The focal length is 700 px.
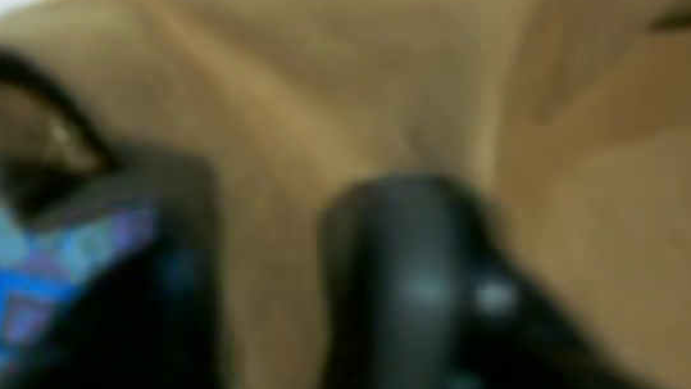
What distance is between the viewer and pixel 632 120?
14.1cm

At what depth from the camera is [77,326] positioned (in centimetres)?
7.9

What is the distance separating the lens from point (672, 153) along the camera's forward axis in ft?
0.477

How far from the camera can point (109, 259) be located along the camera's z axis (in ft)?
0.321

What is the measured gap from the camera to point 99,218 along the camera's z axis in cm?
10.0
